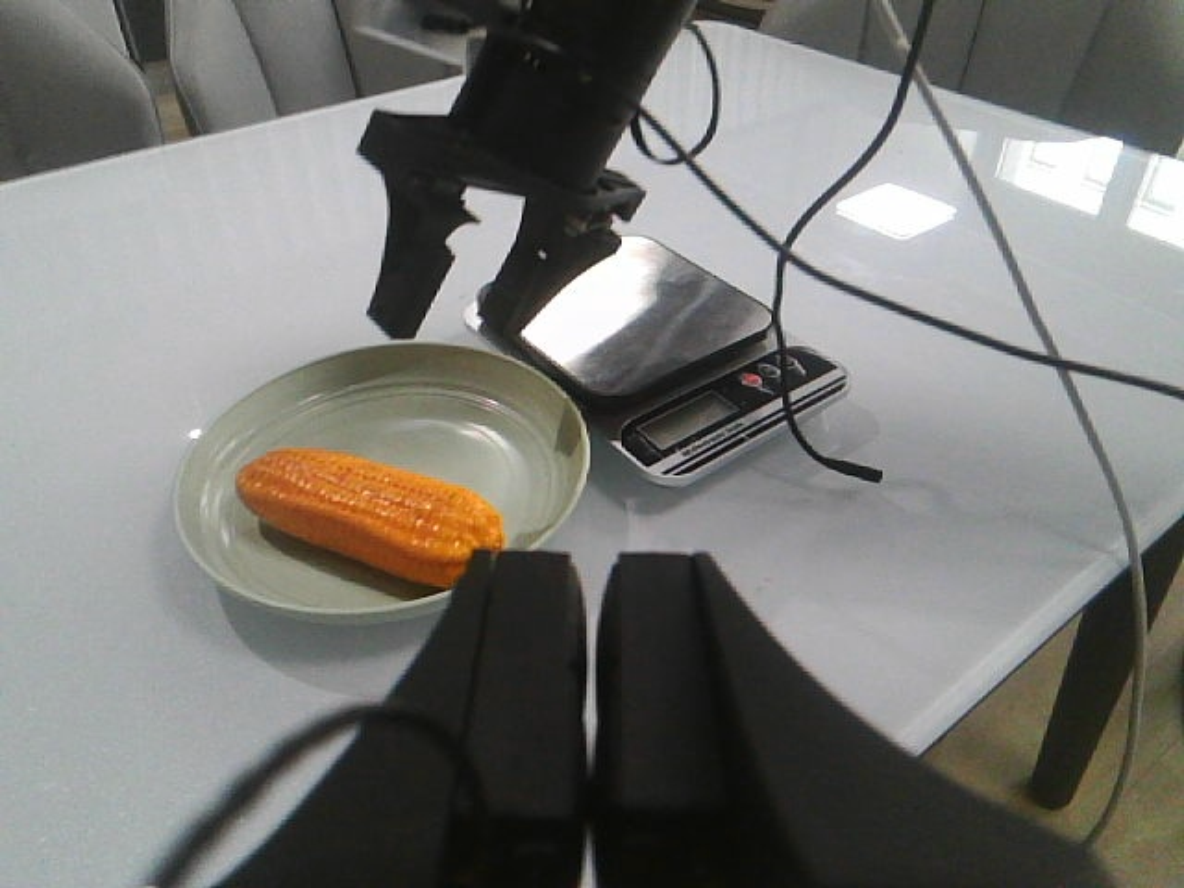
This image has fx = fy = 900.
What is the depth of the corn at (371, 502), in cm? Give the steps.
Actual span ≈ 4.6 cm
Edges: (354, 561), (383, 464)
Apparent span = √((383 - 354)² + (561 - 464)²) = 101 px
Distance = focal length · actual span / apparent span = 900 · 4.6 / 101 = 41.0 cm
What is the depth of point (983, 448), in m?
0.494
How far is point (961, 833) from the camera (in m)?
0.062
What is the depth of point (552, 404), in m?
0.482
